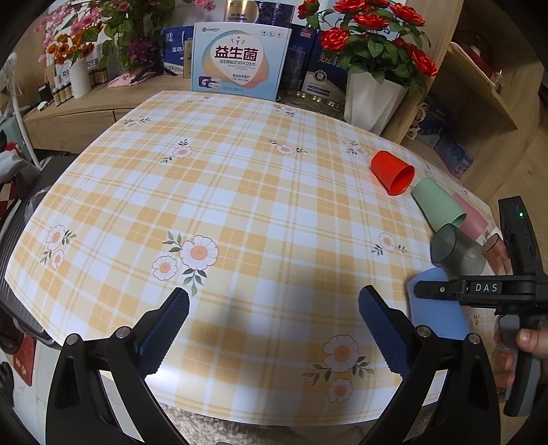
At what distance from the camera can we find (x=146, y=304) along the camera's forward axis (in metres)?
0.160

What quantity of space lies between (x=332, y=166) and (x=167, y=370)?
1.186ft

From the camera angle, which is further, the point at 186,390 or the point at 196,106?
the point at 196,106

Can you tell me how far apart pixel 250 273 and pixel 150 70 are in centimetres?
93.8

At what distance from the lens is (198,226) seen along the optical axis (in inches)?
8.72

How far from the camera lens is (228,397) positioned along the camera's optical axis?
12.9cm

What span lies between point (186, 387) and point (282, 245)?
0.173m

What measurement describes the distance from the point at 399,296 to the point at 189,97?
1.931 feet

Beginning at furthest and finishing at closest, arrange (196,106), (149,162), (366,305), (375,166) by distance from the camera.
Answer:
(196,106)
(375,166)
(149,162)
(366,305)

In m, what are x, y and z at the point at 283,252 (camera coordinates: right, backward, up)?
(0.012, -0.223, -0.026)

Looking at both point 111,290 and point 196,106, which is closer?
point 111,290

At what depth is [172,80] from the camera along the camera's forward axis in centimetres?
59.0

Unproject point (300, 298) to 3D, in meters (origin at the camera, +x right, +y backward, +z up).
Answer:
(0.027, -0.196, -0.069)

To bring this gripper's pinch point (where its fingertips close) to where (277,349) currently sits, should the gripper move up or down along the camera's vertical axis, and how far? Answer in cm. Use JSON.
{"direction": "down", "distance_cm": 7.3}

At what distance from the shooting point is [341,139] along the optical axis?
0.414 meters

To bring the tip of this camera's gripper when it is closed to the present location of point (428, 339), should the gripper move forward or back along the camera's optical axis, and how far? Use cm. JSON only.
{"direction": "back", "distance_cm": 7.4}

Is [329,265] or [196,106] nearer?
[329,265]

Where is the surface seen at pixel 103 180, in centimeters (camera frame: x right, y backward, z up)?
(-24.9, -23.0, 6.8)

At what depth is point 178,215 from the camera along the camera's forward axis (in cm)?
22.4

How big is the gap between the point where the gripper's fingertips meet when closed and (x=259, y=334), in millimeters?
72

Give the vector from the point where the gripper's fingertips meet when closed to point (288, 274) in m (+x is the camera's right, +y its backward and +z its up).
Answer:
(0.016, -0.078, -0.013)

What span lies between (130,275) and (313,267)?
0.629ft

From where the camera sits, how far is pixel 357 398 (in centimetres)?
14.0

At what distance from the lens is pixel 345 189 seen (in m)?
0.309

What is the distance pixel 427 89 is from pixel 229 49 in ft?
1.735

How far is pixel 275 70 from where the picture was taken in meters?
0.466

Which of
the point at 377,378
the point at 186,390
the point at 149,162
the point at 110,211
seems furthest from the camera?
the point at 149,162
